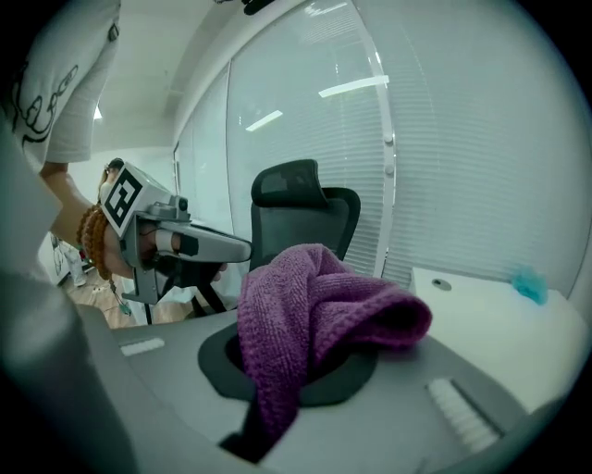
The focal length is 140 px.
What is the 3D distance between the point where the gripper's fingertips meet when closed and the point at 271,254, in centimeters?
56.6

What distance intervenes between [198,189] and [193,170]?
35.9cm

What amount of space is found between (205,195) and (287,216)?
143.4 centimetres

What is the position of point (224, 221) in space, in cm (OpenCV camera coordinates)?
(-68.1, -12.1, 128.1)

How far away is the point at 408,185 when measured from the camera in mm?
400

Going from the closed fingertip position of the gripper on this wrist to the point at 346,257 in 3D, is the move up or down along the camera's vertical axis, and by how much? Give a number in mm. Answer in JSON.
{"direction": "down", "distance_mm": 56}

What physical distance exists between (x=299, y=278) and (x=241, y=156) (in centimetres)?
109.6

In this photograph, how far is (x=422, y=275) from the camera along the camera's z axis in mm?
372

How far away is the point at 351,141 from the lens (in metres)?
0.478

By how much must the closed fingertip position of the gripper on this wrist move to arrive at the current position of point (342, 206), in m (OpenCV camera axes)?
(0.178, -0.149, 0.368)

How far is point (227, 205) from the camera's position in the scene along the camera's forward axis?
1183 millimetres

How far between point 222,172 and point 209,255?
129.1cm

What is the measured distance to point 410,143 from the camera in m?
0.353

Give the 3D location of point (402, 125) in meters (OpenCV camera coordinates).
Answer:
(0.384, -0.384, 0.345)

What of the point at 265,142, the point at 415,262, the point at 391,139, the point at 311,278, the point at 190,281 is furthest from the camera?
the point at 265,142

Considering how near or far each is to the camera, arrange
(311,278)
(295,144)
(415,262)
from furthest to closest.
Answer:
(295,144) → (415,262) → (311,278)

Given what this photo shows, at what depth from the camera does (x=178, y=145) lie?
7.843ft

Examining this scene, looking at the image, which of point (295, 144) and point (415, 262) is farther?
point (295, 144)

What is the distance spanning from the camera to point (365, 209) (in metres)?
0.521

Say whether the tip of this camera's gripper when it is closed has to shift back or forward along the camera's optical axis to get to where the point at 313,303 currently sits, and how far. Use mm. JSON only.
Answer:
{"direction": "back", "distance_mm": 28}

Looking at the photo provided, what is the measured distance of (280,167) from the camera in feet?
1.804

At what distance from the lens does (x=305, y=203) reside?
1.666ft

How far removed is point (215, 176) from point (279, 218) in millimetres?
1083

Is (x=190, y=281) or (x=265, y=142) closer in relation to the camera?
(x=190, y=281)

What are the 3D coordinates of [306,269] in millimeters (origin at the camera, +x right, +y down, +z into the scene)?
(8, 23, 87)

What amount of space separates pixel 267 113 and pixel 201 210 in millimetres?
1596

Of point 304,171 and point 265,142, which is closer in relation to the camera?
point 304,171
